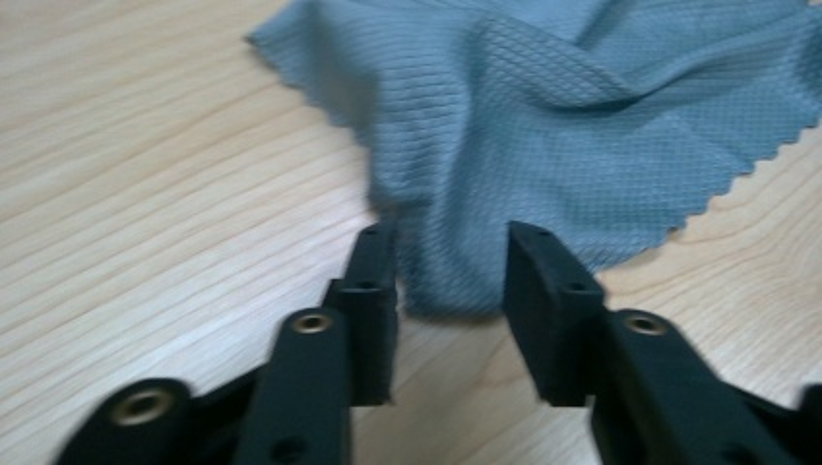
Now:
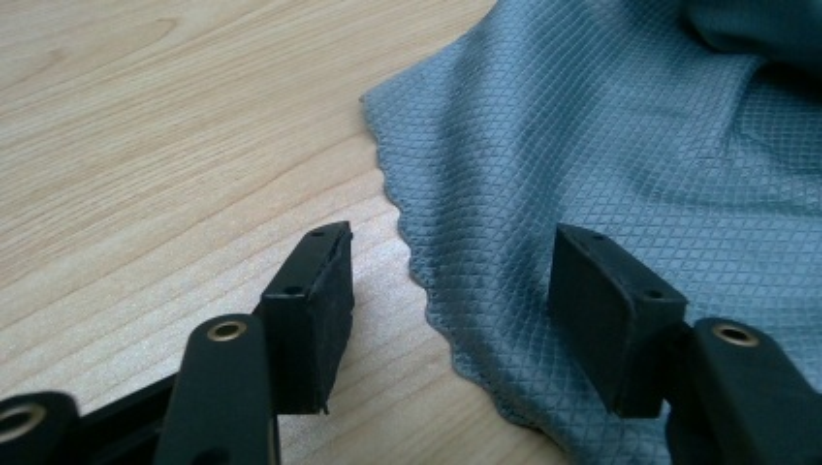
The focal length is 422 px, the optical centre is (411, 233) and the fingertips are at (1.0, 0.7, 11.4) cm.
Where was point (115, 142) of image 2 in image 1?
[43, 95]
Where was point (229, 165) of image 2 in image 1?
[152, 113]
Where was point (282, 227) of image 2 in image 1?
[199, 163]
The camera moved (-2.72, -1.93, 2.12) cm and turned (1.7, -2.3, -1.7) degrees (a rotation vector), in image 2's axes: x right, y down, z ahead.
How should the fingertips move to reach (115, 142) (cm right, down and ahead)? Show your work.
Same point in image 1: (43, 95)
Lens distortion: small
Without the rotation = (43, 95) rotated by (-1.7, 2.3, 1.7) degrees = (79, 103)
Shift in y = 103 - 142 = -39 px
Pixels from centre = 103 - 233 = -130 px
Depth = (focal length * move down - pixels from centre * move ahead) / shift = (422 * (-1.93) - (-130) * 2.12) / (-39) = (-814.46 - (-275.6)) / (-39) = -538.86 / (-39) = 13.8 cm
Right of the camera = (x - centre x) * depth / focal length = (115 - 411) * 13.8 / 422 = -9.7 cm
Down from the camera = (y - centre y) * depth / focal length = (142 - 233) * 13.8 / 422 = -3.0 cm
Offset = (right, down, depth) - fingertips = (-9.7, -3.0, 13.8) - (1.0, 0.7, 11.4) = (-10.7, -3.7, 2.4) cm
Between the fingers? no
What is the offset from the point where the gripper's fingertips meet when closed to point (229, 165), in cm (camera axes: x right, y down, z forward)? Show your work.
Same point in image 1: (152, 113)
Lens distortion: small
Without the rotation = (152, 113) rotated by (-1.7, 2.3, 1.7) degrees = (180, 122)
Shift in x = 180 - 229 = -49 px
Pixels from centre = 180 - 411 = -231 px
Depth = (focal length * move right - pixels from centre * move ahead) / shift = (422 * (-2.72) - (-231) * 2.12) / (-49) = (-1147.84 - (-489.72)) / (-49) = -658.12 / (-49) = 13.4 cm
Right of the camera = (x - centre x) * depth / focal length = (229 - 411) * 13.4 / 422 = -5.8 cm
Down from the camera = (y - centre y) * depth / focal length = (165 - 233) * 13.4 / 422 = -2.2 cm
Offset = (right, down, depth) - fingertips = (-5.8, -2.2, 13.4) - (1.0, 0.7, 11.4) = (-6.8, -2.9, 2.0) cm
Between the fingers? no
